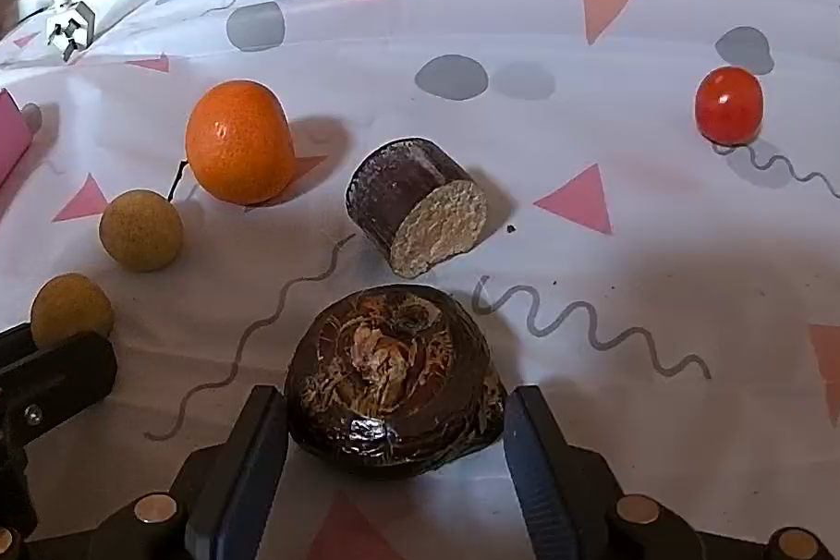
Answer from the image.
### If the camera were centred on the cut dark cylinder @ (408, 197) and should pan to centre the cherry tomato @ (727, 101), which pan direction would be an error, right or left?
left

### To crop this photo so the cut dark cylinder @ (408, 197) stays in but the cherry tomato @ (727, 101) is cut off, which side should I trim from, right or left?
right

